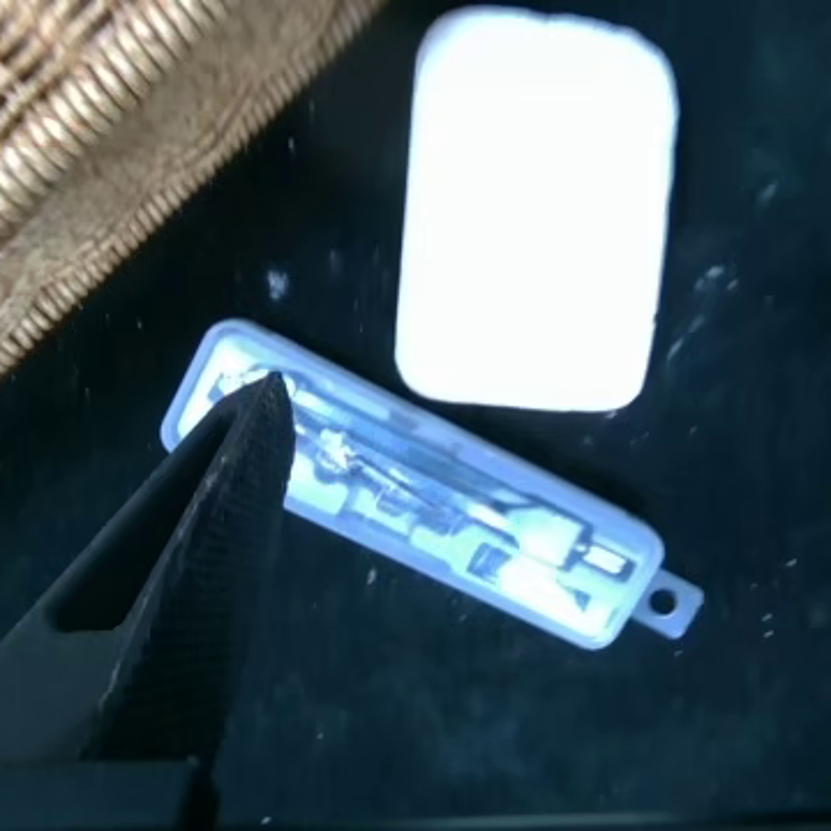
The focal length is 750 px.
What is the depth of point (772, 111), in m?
0.186
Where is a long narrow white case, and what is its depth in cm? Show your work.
Location: (453, 520)
Edges: (185, 373), (687, 624)
Size in the image = sqrt((687 - 185)^2 + (624 - 373)^2) = 561 px
Physical size ≈ 14.7 cm
Distance from the camera = focal length * physical size / size in the image = 750 * 14.7 / 561 = 19.7 cm
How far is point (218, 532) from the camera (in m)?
0.091
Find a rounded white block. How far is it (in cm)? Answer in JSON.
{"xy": [538, 213], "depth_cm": 16.7}
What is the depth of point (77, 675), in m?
0.069
